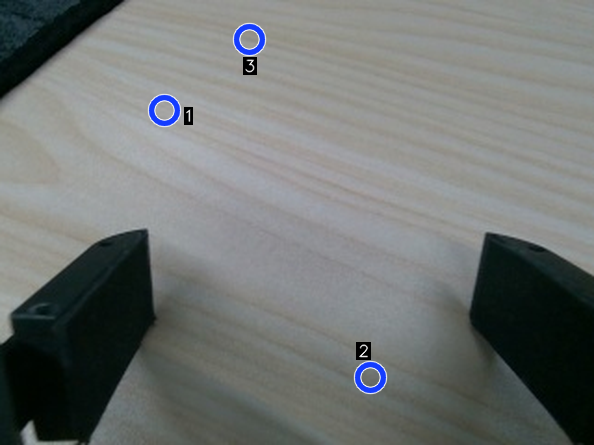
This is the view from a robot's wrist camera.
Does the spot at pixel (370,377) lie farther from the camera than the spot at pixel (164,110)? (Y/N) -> N
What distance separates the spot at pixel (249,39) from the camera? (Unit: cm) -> Somewhere near 15.4 centimeters.
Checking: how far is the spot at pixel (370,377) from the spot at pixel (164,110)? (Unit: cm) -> Close to 10.5 centimeters.
